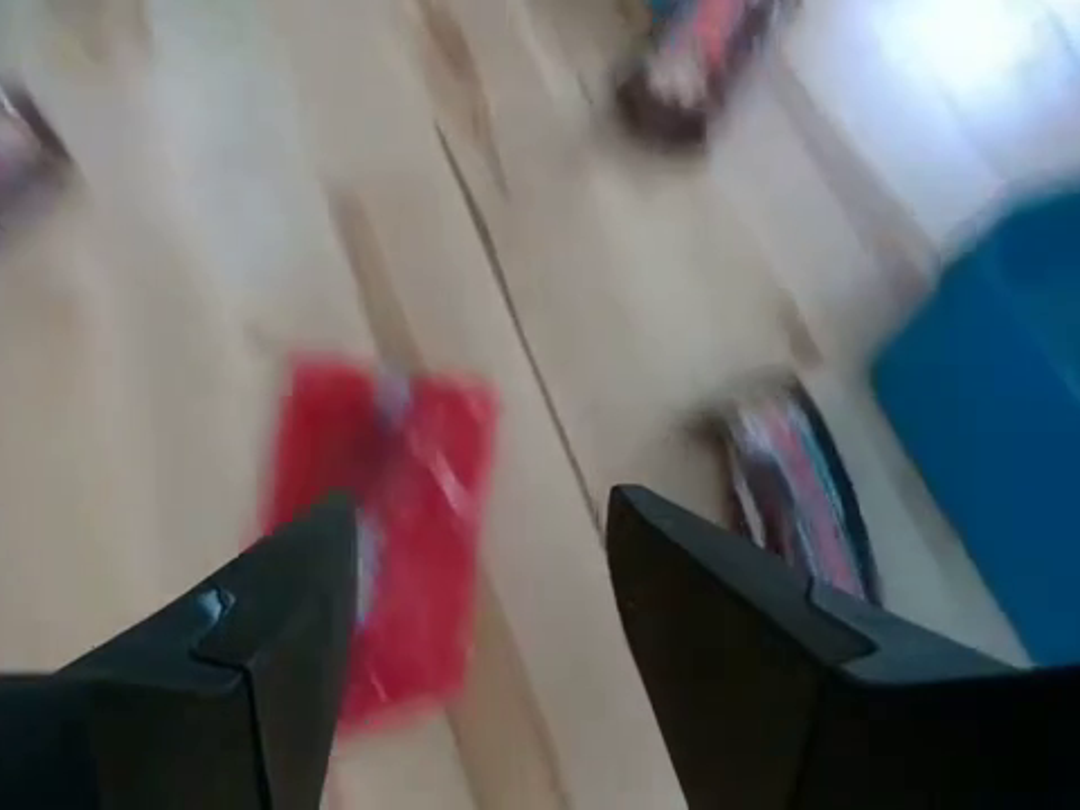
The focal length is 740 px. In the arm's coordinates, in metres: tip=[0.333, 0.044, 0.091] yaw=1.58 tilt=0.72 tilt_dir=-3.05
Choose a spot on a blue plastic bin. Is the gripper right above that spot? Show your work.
Blue plastic bin: at (1018, 406)
Where the gripper would land: (498, 594)
Error right in the picture: about 0.118 m
Error up in the picture: about 0.036 m
Picture right, in the arm's axes = (cos(yaw), sin(yaw)) = (cos(1.58), sin(1.58)) = (-0.009, 1.000)
Picture up, in the arm's axes = (-sin(yaw), cos(yaw)) = (-1.000, -0.009)
Move = error right * picture right + error up * picture up = 0.118 * (-0.009, 1.000) + 0.036 * (-1.000, -0.009) = (-0.037, 0.118) m
New position = tip + move = (0.333, 0.044) + (-0.037, 0.118) = (0.296, 0.162) m
Distance to move = sqrt((-0.037)^2 + 0.118^2) = 0.124 m
Lined up (within 0.02 m)? 0.124 >= 0.02, so no
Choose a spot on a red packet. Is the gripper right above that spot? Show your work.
Red packet: at (383, 435)
Where the gripper would land: (498, 594)
Error right in the picture: about -0.033 m
Error up in the picture: about 0.044 m
Picture right, in the arm's axes = (cos(yaw), sin(yaw)) = (cos(1.58), sin(1.58)) = (-0.009, 1.000)
Picture up, in the arm's axes = (-sin(yaw), cos(yaw)) = (-1.000, -0.009)
Move = error right * picture right + error up * picture up = -0.033 * (-0.009, 1.000) + 0.044 * (-1.000, -0.009) = (-0.044, -0.033) m
New position = tip + move = (0.333, 0.044) + (-0.044, -0.033) = (0.289, 0.011) m
Distance to move = sqrt((-0.044)^2 + (-0.033)^2) = 0.055 m
Lined up (within 0.02 m)? 0.055 >= 0.02, so no
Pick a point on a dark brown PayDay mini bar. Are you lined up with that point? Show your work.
Dark brown PayDay mini bar: at (673, 88)
Where the gripper would land: (498, 594)
Error right in the picture: about 0.061 m
Error up in the picture: about 0.157 m
Picture right, in the arm's axes = (cos(yaw), sin(yaw)) = (cos(1.58), sin(1.58)) = (-0.009, 1.000)
Picture up, in the arm's axes = (-sin(yaw), cos(yaw)) = (-1.000, -0.009)
Move = error right * picture right + error up * picture up = 0.061 * (-0.009, 1.000) + 0.157 * (-1.000, -0.009) = (-0.158, 0.060) m
New position = tip + move = (0.333, 0.044) + (-0.158, 0.060) = (0.175, 0.104) m
Distance to move = sqrt((-0.158)^2 + 0.060^2) = 0.169 m
Lined up (within 0.02 m)? 0.169 >= 0.02, so no
